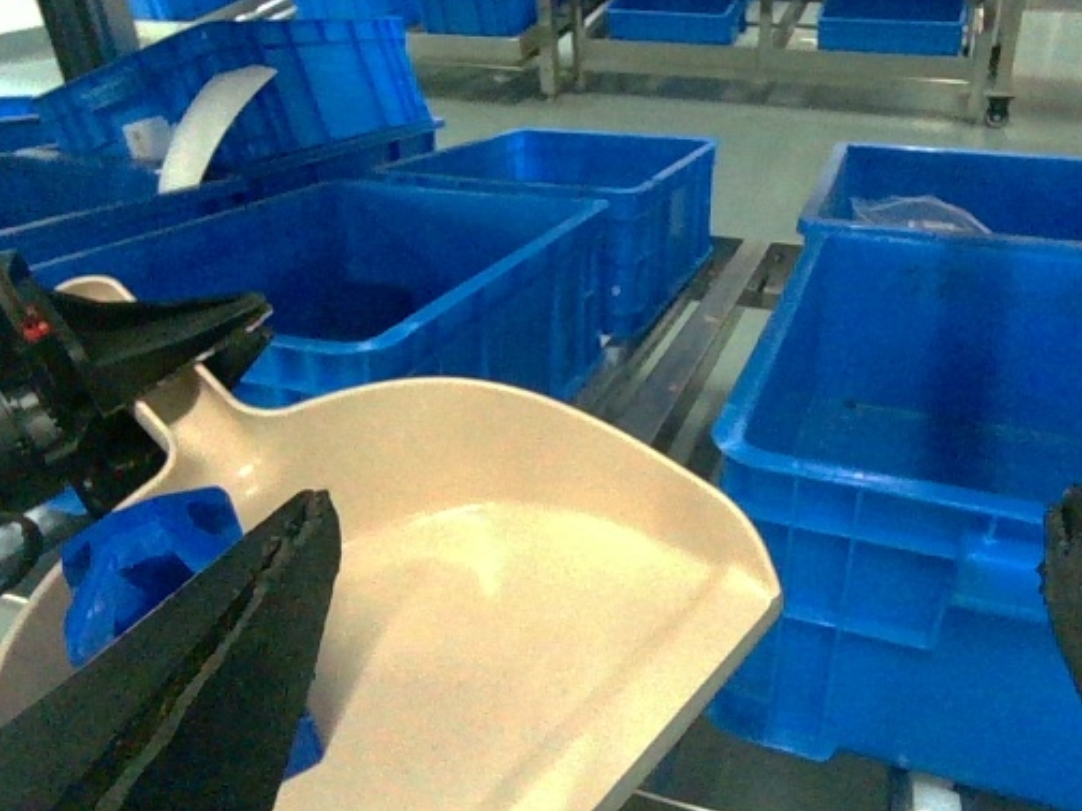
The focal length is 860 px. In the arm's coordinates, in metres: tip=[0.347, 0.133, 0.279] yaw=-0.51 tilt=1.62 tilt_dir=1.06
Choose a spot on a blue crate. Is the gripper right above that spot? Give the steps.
Blue crate: at (904, 539)
Spot straight below the gripper: below the image
Offset right in the image ≈ 0.113 m
Offset up in the image ≈ 0.205 m
Image right, in the arm's axes = (cos(yaw), sin(yaw)) = (cos(-0.51), sin(-0.51)) = (0.873, -0.488)
Image up, in the arm's axes = (-sin(yaw), cos(yaw)) = (0.488, 0.873)
Move = offset right × image right + offset up × image up = 0.113 × (0.873, -0.488) + 0.205 × (0.488, 0.873) = (0.199, 0.124) m
Target = tip + move = (0.347, 0.133) + (0.199, 0.124) = (0.546, 0.257) m
Distance to move = √(0.199² + 0.124²) = 0.234 m
Lined up (within 0.02 m)? 0.234 ≥ 0.02, so no
